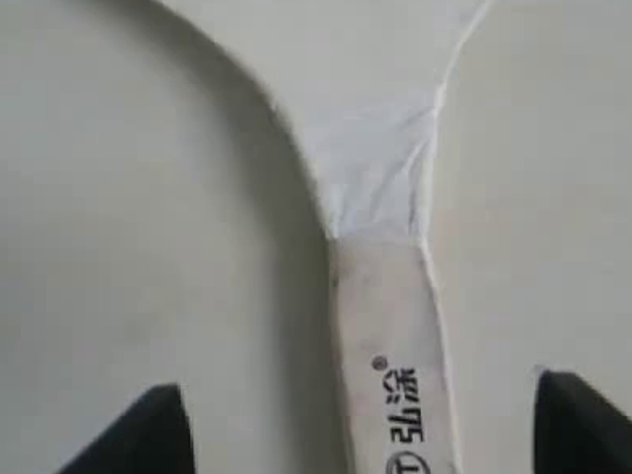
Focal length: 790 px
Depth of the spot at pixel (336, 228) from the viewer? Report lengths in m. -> about 0.167 m
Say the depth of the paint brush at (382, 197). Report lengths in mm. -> about 167 mm
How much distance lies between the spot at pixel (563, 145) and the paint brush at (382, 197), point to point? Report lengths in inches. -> about 1.6 in
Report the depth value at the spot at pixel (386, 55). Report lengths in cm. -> about 16.2 cm
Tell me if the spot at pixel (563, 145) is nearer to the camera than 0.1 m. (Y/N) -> N
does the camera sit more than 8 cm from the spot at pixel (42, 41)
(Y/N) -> Y
